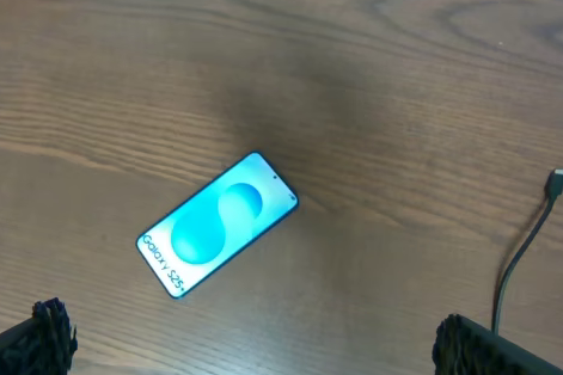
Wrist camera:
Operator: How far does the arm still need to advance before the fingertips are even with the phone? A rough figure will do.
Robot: 27 centimeters more.
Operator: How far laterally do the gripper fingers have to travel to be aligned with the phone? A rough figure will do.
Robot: Looks like 4 centimeters to the left.
